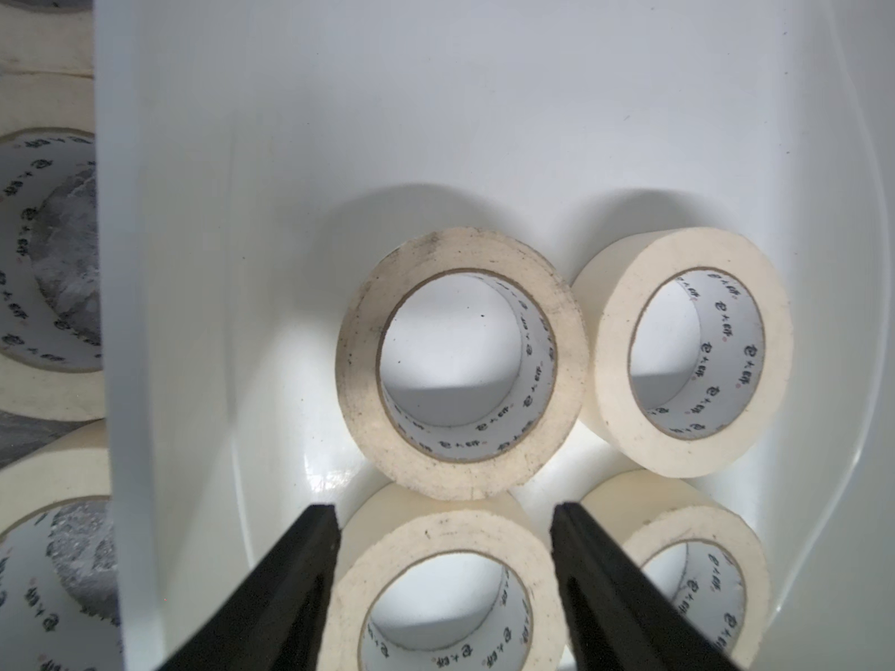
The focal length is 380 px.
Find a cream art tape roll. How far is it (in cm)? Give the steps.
Pixel: (686, 436)
Edges: (677, 230), (693, 476)
Size in the image = sqrt((693 - 677)^2 + (476 - 230)^2) = 247 px
True size: about 11.5 cm
Distance from the camera = focal length * true size / size in the image = 380 * 11.5 / 247 = 17.7 cm
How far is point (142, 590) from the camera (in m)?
0.092
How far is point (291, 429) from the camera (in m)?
0.181
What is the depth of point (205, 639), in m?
0.057
